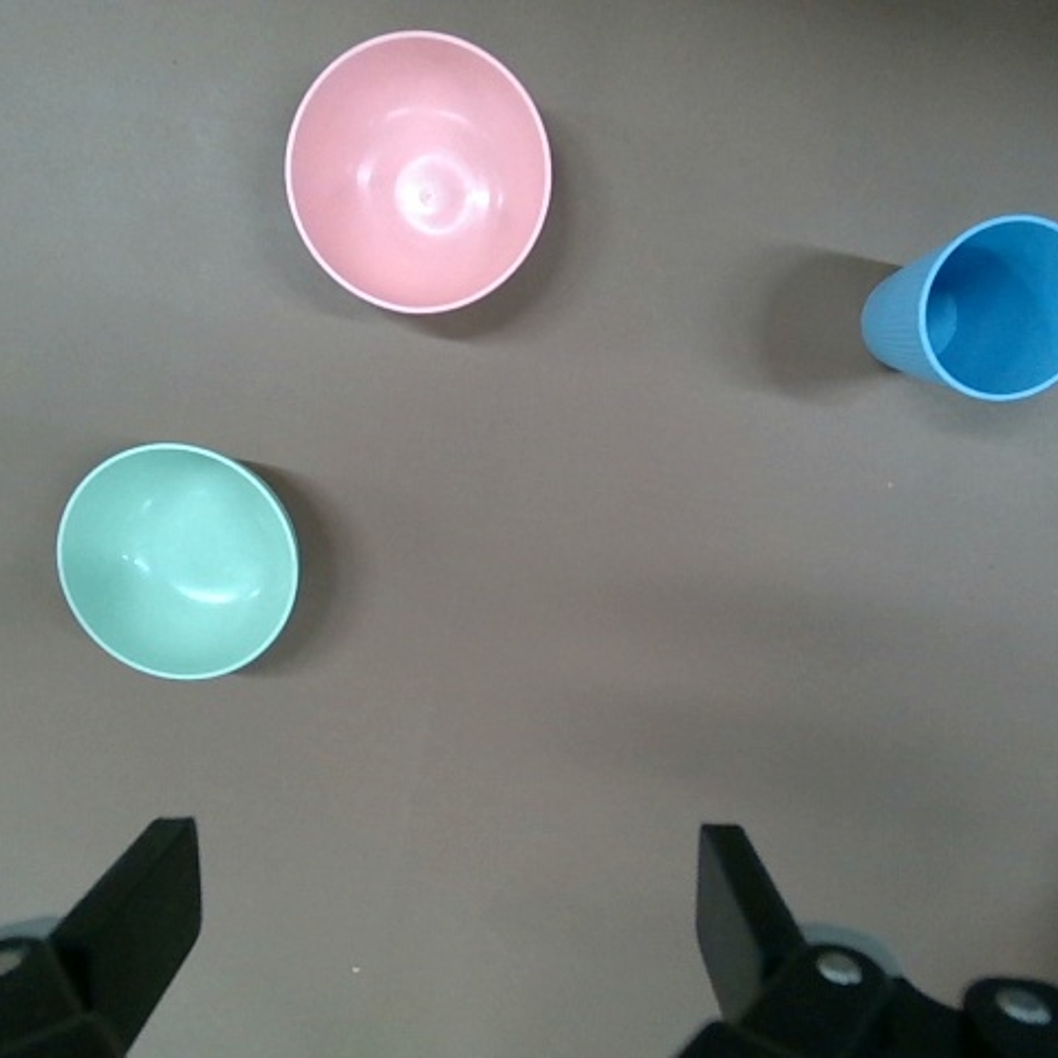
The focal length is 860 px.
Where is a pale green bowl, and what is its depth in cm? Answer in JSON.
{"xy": [177, 545], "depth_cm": 52.3}
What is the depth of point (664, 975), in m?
0.579
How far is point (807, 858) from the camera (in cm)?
55.9
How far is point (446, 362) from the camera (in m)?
0.503
